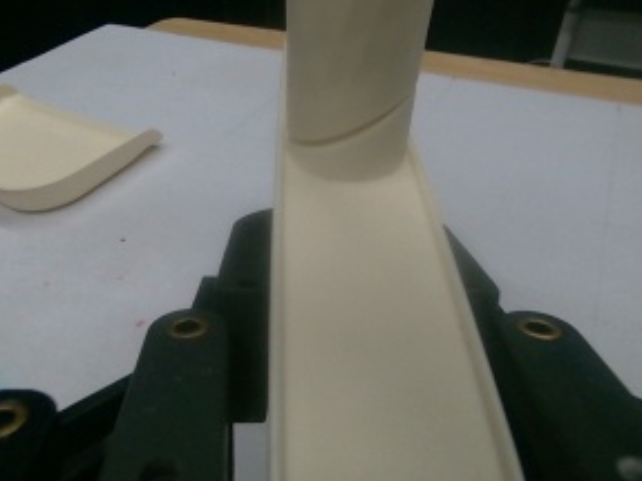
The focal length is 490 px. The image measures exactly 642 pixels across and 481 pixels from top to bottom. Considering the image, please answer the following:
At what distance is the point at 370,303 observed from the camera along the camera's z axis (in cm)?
7.9

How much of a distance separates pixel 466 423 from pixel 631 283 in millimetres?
207

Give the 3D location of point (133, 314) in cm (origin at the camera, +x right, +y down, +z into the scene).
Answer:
(-8.7, 3.4, 22.1)

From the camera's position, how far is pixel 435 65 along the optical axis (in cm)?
45.6

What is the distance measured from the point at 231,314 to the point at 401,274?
0.029 m

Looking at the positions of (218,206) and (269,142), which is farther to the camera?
(269,142)

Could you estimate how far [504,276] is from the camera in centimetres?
23.5

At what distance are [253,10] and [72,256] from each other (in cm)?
134.0

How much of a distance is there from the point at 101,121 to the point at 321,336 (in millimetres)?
350

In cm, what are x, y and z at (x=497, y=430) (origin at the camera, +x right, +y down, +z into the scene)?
(2.3, 2.4, 6.3)

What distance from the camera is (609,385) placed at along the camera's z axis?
0.206ft

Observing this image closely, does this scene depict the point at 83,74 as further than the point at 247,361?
Yes

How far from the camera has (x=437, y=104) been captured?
371 millimetres

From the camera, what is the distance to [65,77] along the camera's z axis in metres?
0.431

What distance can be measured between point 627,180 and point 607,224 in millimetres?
49

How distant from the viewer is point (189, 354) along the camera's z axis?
0.066 m

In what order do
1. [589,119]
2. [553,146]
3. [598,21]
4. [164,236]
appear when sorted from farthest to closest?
[598,21], [589,119], [553,146], [164,236]

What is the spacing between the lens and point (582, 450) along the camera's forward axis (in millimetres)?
53

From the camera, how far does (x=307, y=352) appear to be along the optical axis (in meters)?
0.073

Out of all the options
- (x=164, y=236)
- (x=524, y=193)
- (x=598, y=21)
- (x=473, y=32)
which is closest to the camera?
(x=164, y=236)

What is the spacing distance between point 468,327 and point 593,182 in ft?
0.856

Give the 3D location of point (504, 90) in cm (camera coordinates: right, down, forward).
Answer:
(14.3, -11.8, 38.6)
